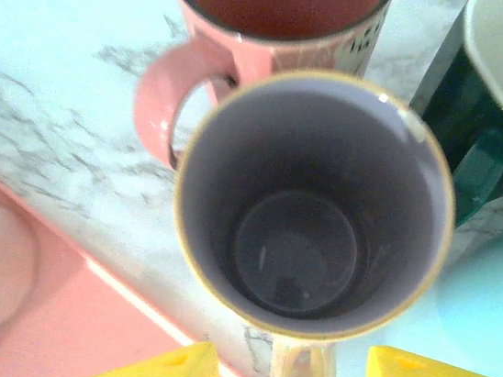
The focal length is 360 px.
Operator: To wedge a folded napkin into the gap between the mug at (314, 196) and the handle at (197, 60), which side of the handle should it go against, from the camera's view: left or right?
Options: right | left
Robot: right
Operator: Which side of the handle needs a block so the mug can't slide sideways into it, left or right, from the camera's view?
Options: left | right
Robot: right
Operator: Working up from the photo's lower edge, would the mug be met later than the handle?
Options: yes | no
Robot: no
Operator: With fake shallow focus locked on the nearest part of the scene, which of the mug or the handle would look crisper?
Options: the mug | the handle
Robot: the handle
